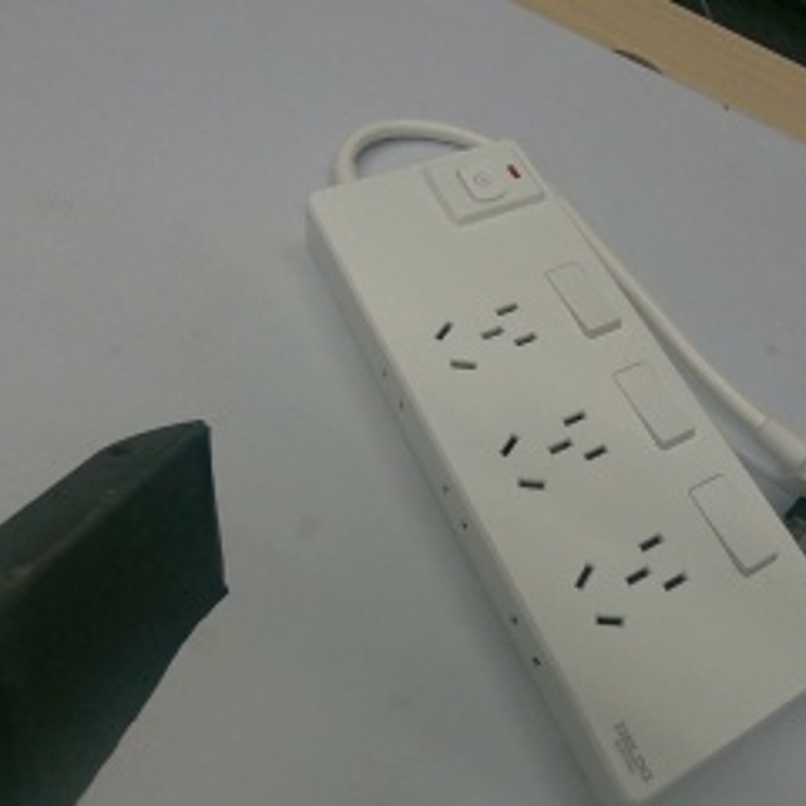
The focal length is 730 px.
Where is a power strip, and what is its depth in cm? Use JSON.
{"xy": [569, 455], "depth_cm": 22.1}
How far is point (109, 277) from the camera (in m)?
0.251
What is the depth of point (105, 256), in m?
0.255
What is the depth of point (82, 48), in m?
0.299
